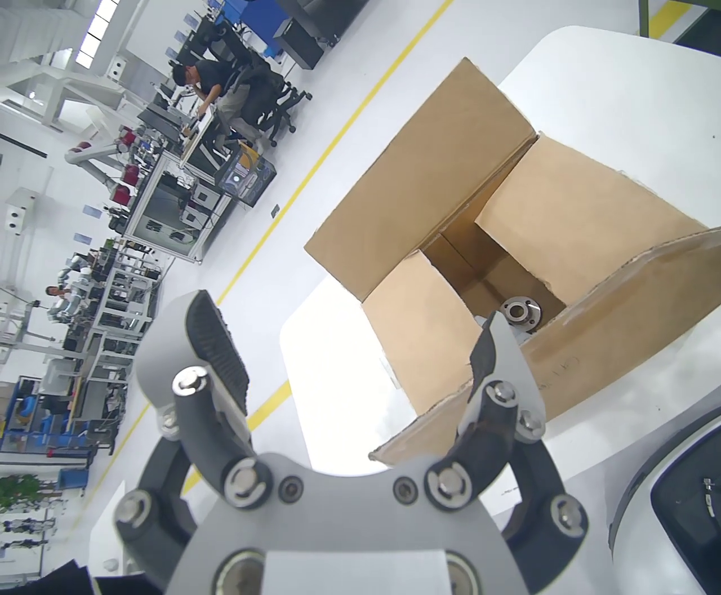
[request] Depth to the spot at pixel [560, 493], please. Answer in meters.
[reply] 0.066 meters
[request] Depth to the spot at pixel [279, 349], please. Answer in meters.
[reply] 1.833 meters
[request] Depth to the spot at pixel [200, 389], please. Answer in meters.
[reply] 0.077 meters
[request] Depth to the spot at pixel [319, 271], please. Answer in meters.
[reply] 1.786 meters
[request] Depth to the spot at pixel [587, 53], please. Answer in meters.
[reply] 0.431 meters
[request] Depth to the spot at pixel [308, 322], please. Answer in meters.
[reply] 0.738 meters
